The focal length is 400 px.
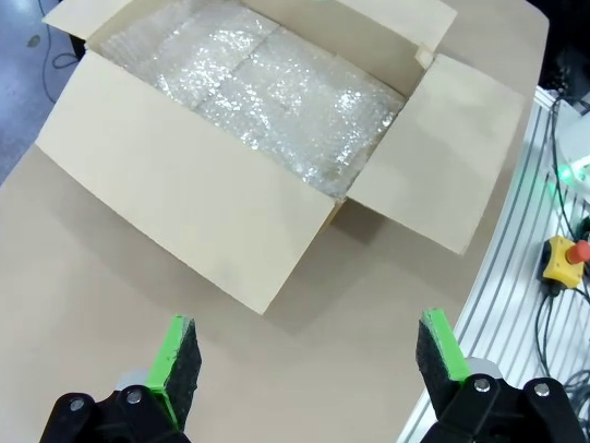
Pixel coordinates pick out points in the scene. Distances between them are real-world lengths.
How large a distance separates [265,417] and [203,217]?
226 millimetres

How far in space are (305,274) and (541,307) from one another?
49.0 cm

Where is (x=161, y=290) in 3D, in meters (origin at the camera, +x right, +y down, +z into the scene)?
(-0.150, 0.078, 0.425)

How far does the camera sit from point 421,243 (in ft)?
1.58

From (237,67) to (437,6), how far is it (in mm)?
308

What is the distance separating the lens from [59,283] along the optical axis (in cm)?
40.9

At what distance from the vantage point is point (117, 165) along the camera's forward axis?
386 mm

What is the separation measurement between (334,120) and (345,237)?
0.15m

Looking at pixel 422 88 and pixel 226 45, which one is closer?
pixel 422 88

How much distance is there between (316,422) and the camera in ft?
1.32

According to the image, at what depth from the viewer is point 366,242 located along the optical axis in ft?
1.55

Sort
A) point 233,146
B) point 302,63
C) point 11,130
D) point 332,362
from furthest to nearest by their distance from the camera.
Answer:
point 11,130, point 302,63, point 332,362, point 233,146

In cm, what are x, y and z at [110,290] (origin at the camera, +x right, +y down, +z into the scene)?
(-21.1, 8.0, 41.6)

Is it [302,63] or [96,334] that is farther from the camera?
[302,63]

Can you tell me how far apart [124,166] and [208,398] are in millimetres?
264

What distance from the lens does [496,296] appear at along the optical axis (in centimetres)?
62.7

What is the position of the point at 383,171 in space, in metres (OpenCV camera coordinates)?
(0.085, -0.048, 0.372)

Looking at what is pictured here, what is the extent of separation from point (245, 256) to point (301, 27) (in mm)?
364

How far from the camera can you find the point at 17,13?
1.50 m

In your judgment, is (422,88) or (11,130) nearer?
(422,88)

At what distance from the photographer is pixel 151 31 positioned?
47.6 cm

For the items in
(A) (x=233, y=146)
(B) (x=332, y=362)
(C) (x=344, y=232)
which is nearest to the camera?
(A) (x=233, y=146)

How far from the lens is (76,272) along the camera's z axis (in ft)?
1.37
